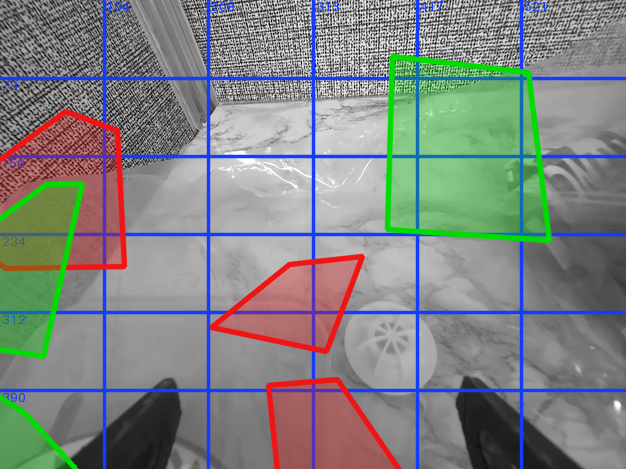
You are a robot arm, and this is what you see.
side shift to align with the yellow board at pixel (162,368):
left: 9.8 cm
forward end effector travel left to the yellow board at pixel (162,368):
6.5 cm
